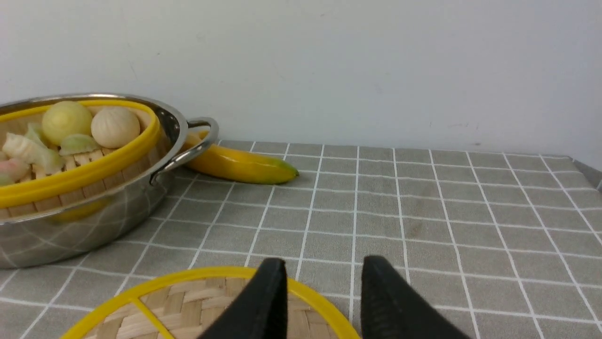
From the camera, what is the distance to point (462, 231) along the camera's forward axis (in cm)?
42.4

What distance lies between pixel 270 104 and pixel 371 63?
14.4cm

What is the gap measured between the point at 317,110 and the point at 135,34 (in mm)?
251

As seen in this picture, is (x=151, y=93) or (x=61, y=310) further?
(x=151, y=93)

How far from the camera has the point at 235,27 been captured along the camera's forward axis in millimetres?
524

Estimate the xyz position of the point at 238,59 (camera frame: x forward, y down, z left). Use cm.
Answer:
(54.6, -15.1, 9.1)

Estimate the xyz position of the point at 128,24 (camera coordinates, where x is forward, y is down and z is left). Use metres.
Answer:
(0.539, -0.192, 0.228)

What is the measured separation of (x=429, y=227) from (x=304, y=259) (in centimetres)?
13.4

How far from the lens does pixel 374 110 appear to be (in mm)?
564

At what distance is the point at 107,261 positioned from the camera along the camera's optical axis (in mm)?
382

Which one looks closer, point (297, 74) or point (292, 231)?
point (292, 231)

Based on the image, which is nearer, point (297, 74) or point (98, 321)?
point (98, 321)

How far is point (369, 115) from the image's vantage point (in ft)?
1.863

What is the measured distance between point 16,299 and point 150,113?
8.68 inches

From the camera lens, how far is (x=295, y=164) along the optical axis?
0.538m

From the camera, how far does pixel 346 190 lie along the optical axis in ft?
1.603

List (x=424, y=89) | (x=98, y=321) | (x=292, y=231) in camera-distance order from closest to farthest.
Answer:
(x=98, y=321) < (x=292, y=231) < (x=424, y=89)

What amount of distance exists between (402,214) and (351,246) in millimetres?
77

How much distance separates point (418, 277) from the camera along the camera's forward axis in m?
0.368

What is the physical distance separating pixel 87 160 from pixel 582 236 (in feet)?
1.703

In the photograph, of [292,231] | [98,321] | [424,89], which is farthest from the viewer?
[424,89]

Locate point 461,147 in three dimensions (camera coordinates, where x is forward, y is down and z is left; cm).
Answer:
(57.9, -4.1, -20.5)

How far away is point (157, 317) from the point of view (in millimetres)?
297
